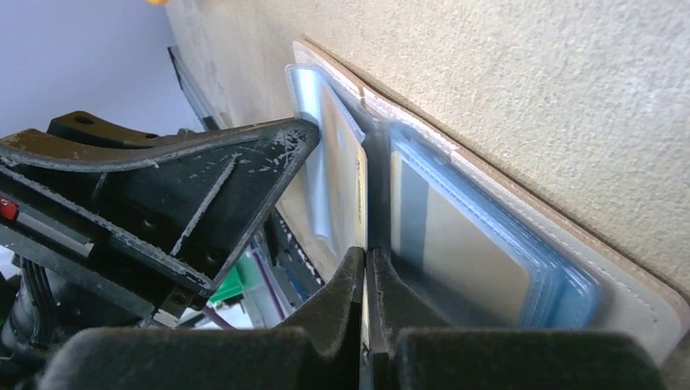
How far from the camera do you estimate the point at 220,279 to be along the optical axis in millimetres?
183

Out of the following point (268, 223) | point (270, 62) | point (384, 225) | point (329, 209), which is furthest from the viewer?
point (268, 223)

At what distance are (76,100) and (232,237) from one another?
21.36 inches

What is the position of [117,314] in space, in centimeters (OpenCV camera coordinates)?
(-10.4, 5.5, 19.6)

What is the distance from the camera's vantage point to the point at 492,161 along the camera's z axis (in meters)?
0.096

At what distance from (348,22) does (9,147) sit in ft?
0.445

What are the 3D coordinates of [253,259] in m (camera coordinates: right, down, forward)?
(-0.116, 0.083, 0.543)

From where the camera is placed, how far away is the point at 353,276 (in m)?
0.110

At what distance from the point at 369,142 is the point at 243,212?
0.238 feet

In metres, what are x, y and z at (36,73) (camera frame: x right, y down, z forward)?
(-0.393, -0.155, 0.562)

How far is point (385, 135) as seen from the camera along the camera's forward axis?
131 mm

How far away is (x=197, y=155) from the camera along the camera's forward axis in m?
0.175

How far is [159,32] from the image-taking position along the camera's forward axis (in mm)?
602

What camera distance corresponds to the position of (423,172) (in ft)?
0.372

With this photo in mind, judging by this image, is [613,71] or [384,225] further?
[384,225]

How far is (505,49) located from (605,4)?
0.071 feet

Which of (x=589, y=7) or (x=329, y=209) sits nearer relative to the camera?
(x=589, y=7)

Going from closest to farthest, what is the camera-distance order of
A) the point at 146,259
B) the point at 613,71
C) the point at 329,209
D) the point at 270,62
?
the point at 613,71 → the point at 146,259 → the point at 329,209 → the point at 270,62

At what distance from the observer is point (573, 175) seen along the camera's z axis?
0.077m

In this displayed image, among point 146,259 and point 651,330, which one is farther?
point 146,259

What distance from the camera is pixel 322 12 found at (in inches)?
5.89

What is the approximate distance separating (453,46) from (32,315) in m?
0.213

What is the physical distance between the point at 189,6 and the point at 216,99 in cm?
8.8
